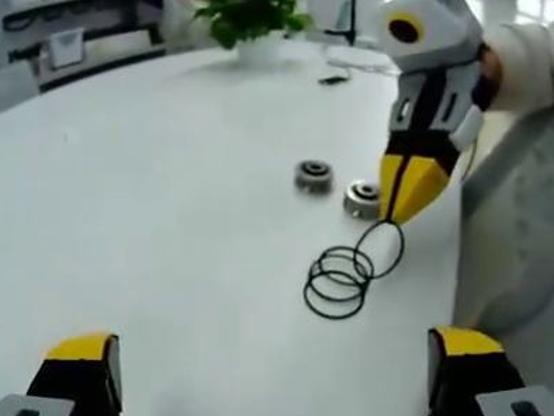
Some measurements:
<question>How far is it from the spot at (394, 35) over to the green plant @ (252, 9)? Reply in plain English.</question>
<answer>Around 71.3 centimetres.</answer>
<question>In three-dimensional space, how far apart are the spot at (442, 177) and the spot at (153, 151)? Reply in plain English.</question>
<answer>It's about 34.3 centimetres.</answer>
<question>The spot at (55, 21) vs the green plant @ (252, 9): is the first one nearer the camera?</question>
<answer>nope</answer>
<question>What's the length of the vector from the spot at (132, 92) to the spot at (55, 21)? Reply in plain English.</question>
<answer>218.6 centimetres</answer>
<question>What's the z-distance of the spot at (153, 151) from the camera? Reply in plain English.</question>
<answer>The camera is 37.4 centimetres from the spot at (153, 151).</answer>
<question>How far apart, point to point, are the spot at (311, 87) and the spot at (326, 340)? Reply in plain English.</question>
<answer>Somewhere around 63.0 centimetres.</answer>
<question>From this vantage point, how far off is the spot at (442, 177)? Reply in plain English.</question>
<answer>About 17.6 centimetres.</answer>
